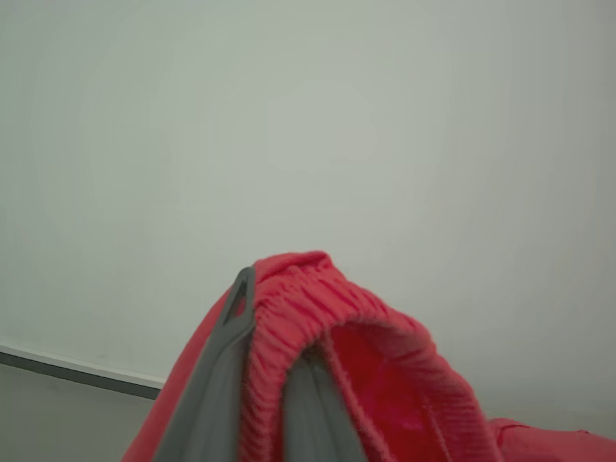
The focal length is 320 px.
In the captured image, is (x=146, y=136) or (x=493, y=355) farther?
(x=493, y=355)

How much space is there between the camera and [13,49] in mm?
563

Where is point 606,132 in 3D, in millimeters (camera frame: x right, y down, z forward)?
(509, -168, 587)

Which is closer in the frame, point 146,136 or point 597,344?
point 146,136

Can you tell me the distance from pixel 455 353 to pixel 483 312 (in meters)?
0.106

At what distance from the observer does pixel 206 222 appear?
0.633 meters

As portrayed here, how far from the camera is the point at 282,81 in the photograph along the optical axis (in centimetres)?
57.9

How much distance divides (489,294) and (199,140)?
644 millimetres

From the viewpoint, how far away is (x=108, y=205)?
0.628 m

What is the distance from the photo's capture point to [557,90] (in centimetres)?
57.6

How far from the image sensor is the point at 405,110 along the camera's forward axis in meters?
0.587

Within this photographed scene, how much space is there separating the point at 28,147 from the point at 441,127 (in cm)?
82.8

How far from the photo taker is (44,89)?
58.0cm

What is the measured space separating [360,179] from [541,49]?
35.2 centimetres

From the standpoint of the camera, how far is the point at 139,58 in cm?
57.1

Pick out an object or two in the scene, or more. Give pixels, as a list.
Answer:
- band (299, 301)

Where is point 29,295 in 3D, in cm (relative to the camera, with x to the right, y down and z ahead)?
(-69.1, 15.7, 67.4)
